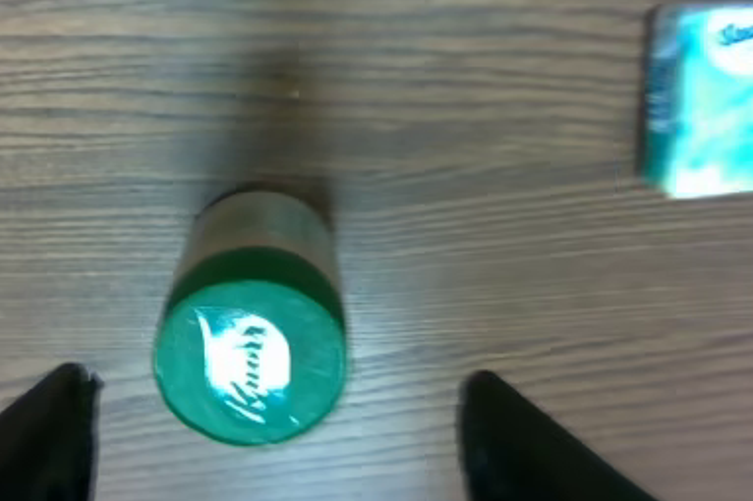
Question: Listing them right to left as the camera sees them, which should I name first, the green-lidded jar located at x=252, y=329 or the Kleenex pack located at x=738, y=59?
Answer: the Kleenex pack

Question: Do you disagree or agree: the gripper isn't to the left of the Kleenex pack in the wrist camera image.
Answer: disagree

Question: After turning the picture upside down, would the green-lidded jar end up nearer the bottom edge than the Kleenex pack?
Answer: no

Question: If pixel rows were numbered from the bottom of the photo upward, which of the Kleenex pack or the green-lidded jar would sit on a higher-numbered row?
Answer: the Kleenex pack

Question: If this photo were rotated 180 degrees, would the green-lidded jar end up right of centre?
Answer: yes

